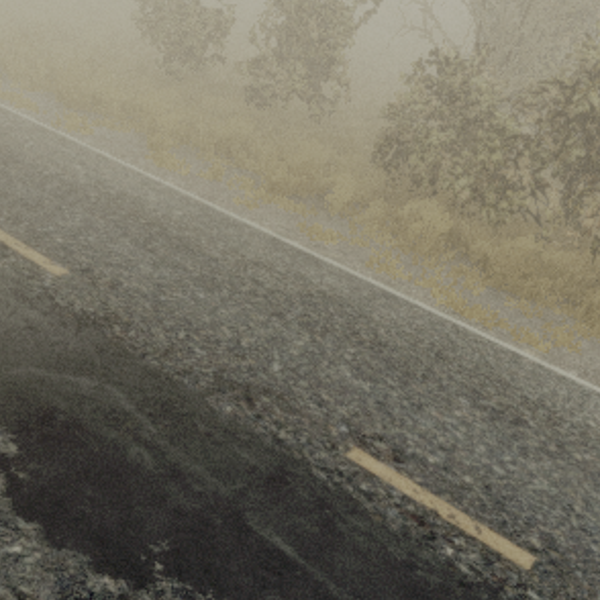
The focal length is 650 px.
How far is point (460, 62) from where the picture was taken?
13.4 m

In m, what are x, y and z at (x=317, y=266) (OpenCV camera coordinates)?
(0.17, -0.36, 8.80)

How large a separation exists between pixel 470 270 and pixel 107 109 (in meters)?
7.95

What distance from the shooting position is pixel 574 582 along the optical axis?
4.48 meters

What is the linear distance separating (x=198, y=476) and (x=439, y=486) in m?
1.91

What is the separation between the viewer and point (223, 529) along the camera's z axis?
4.03m

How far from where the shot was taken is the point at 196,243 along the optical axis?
8.30m

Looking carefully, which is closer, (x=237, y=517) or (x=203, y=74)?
(x=237, y=517)

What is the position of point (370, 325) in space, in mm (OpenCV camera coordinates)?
(738, 341, 7480)

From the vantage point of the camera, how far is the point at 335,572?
3961 millimetres

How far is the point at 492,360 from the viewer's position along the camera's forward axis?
756 centimetres

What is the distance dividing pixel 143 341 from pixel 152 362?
13.0 inches

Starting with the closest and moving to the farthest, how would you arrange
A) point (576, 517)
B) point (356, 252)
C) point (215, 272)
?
point (576, 517)
point (215, 272)
point (356, 252)

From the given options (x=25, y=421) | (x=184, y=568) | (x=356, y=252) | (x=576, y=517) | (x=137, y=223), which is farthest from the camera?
(x=356, y=252)

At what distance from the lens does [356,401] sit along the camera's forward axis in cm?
588

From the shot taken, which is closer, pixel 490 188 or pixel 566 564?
pixel 566 564

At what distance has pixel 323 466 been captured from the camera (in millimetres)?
4892

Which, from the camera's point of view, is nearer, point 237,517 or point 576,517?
point 237,517

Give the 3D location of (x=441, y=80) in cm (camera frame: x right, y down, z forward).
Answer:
(244, -380, 1337)

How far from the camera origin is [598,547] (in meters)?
4.92

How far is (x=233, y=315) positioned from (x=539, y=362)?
365cm

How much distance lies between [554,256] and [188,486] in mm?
8012

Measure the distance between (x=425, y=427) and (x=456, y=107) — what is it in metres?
8.55
